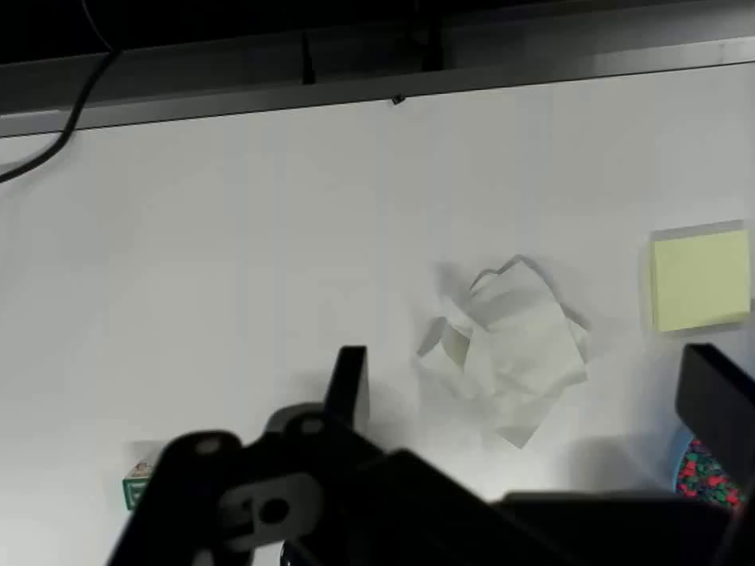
Find the true width of the paper towel. [millimeters]
Answer:
Approx. 119 mm.
What's the z-distance of the worktop from the camera (millimeters)?
Answer:
Approx. 495 mm.
how far is it the paper towel at (521, 341) to the worktop at (224, 237)
[millimeters]
Answer:
Approx. 270 mm.
